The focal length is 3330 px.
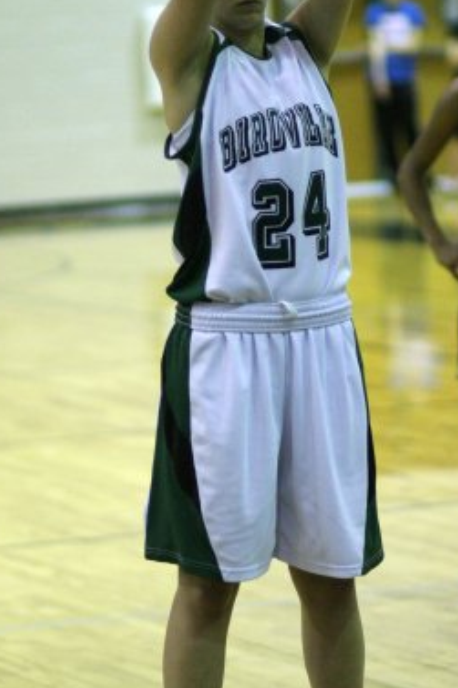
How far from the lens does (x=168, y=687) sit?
18.0ft

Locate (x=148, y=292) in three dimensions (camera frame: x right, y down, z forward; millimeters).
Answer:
(-461, -293, 19124)

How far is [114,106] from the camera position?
27322 mm

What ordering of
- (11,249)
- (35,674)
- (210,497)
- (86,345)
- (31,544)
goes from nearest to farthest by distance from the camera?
(210,497), (35,674), (31,544), (86,345), (11,249)

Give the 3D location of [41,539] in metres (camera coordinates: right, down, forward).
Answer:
(-0.55, 0.57, 9.74)

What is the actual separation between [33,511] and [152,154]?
17277 millimetres

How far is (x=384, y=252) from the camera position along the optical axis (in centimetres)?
2125

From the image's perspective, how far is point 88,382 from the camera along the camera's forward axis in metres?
14.3

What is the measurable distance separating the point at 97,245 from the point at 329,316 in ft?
61.1

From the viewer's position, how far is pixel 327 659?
5.57 meters

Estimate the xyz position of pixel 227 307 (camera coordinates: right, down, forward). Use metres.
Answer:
(0.00, -0.06, 5.38)

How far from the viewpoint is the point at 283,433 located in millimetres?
5414

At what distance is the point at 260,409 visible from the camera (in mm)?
5342

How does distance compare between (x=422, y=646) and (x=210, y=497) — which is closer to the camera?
(x=210, y=497)

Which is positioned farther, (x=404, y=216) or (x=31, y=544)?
(x=404, y=216)

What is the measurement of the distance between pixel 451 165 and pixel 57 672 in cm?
2100

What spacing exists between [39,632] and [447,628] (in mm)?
1014

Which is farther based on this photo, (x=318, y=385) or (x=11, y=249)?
(x=11, y=249)

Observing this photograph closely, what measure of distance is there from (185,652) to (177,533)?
199mm

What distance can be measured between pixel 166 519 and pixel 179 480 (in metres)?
0.09

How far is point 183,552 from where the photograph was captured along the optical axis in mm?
5386

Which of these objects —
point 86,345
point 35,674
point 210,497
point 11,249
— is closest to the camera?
point 210,497

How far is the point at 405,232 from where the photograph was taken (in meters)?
23.0
